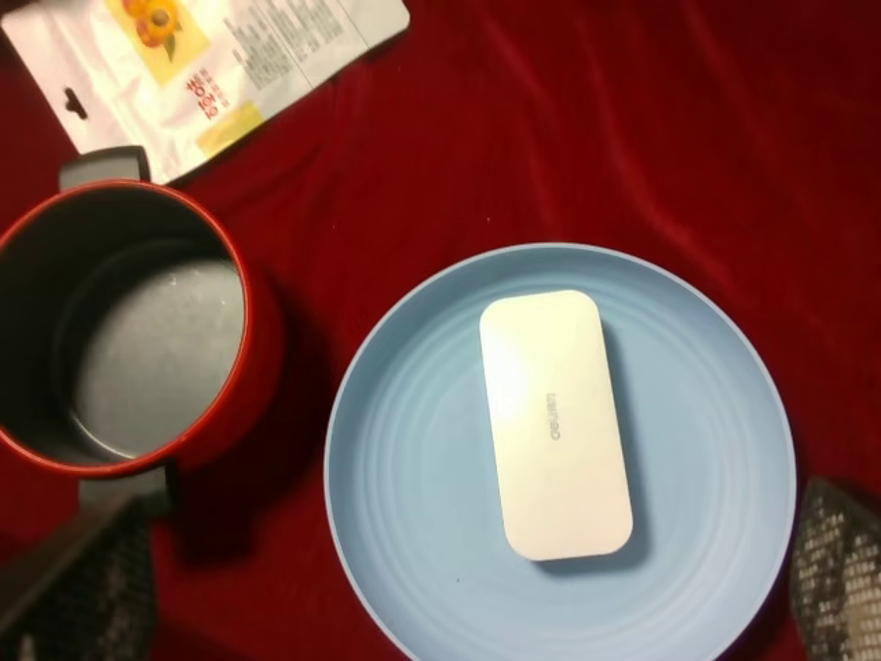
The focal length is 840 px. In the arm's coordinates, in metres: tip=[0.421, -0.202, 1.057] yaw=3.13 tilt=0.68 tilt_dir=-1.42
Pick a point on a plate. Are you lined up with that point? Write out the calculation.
Plate: pixel (432, 568)
Going straight down, the gripper lands at: (504, 560)
Offset right in the image: about -0.036 m
Offset up in the image: about -0.003 m
Image right, in the arm's axes = (cos(yaw), sin(yaw)) = (cos(3.13), sin(3.13)) = (-1.000, 0.012)
Image up, in the arm's axes = (-sin(yaw), cos(yaw)) = (-0.012, -1.000)
Move = offset right * image right + offset up * image up = -0.036 * (-1.000, 0.012) + (-0.003) * (-0.012, -1.000) = (0.036, 0.003) m
Target = tip + move = (0.421, -0.202) + (0.036, 0.003) = (0.457, -0.199) m
Distance to move = sqrt(0.036^2 + 0.003^2) = 0.036 m
Lined up (within 0.02 m)? 0.036 >= 0.02, so no
